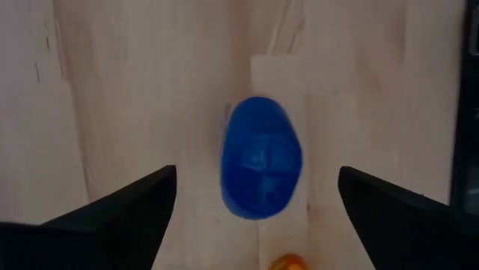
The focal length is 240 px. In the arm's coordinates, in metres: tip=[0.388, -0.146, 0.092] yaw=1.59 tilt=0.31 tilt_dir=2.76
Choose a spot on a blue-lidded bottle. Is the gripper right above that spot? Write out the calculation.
Blue-lidded bottle: pixel (261, 157)
Going straight down, the gripper lands at: (262, 177)
Error right in the image ≈ -0.001 m
Error up in the image ≈ 0.010 m
Image right, in the arm's axes = (cos(yaw), sin(yaw)) = (cos(1.59), sin(1.59)) = (-0.019, 1.000)
Image up, in the arm's axes = (-sin(yaw), cos(yaw)) = (-1.000, -0.019)
Move = error right · image right + error up · image up = -0.001 · (-0.019, 1.000) + 0.010 · (-1.000, -0.019) = (-0.010, -0.001) m
Goal = tip + move = (0.388, -0.146) + (-0.010, -0.001) = (0.378, -0.147) m
Length of the move = √((-0.010)² + (-0.001)²) = 0.010 m
Lined up (within 0.02 m)? 0.010 < 0.02, so yes
